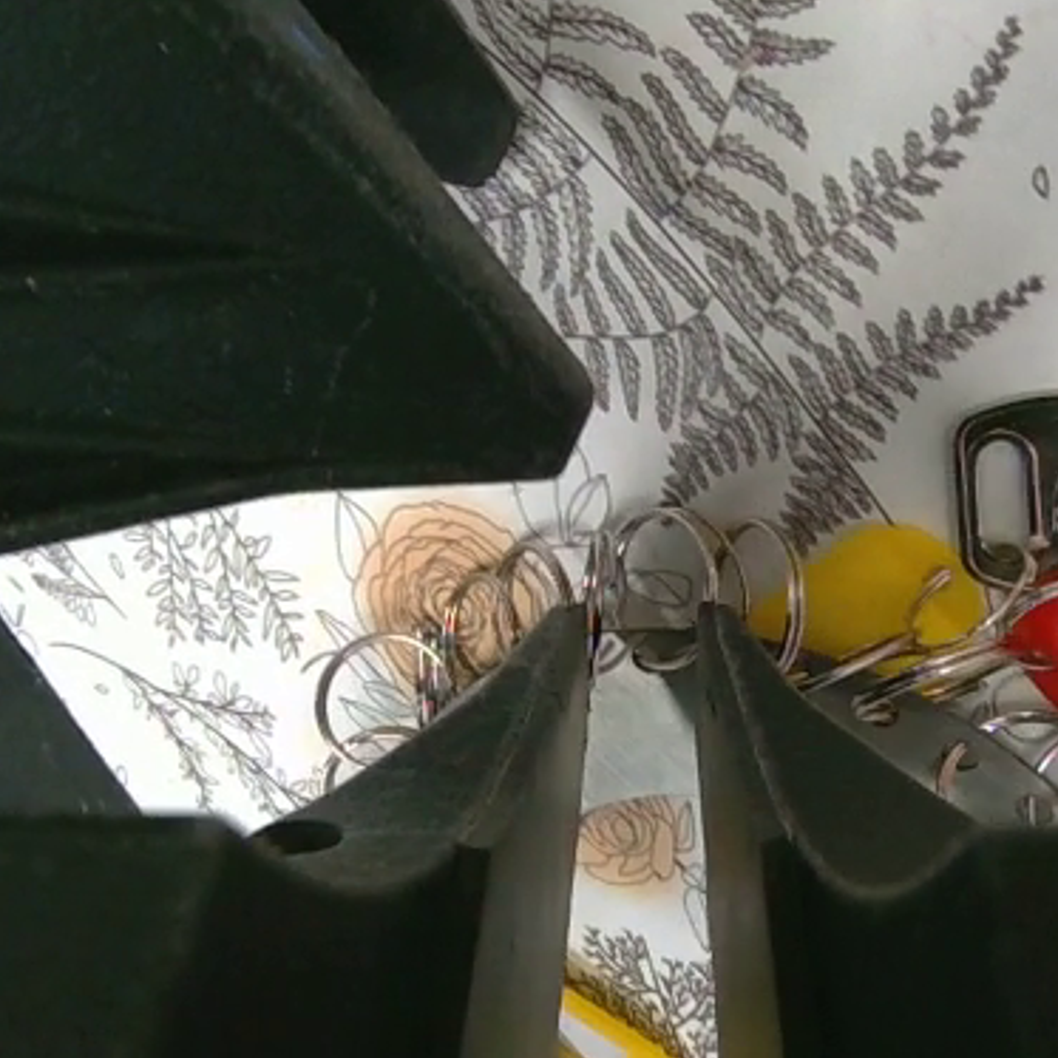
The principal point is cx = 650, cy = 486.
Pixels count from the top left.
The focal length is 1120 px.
Q: Estimate the camera-relative 3D coordinates of the yellow tag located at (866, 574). Units: centimetres. Axes: x right, y down, z forward.
A: (2.9, 1.2, 14.9)
